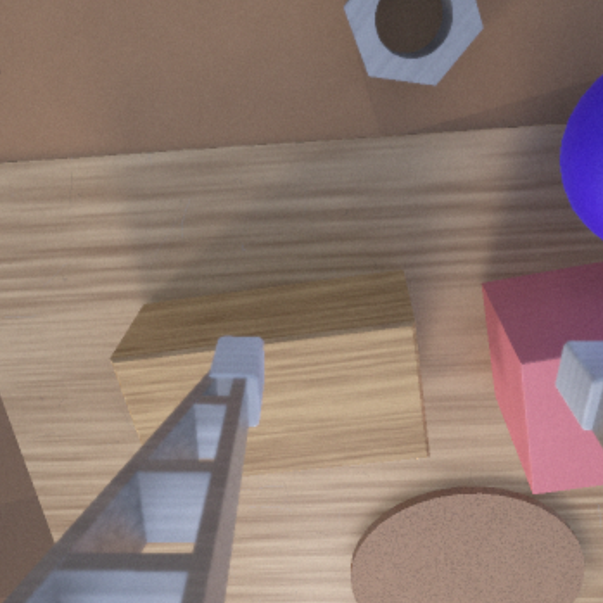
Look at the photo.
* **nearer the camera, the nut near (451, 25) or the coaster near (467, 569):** the nut
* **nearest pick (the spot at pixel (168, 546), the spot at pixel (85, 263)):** the spot at pixel (85, 263)
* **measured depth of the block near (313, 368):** 18 cm
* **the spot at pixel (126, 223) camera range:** 20 cm
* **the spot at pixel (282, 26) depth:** 17 cm
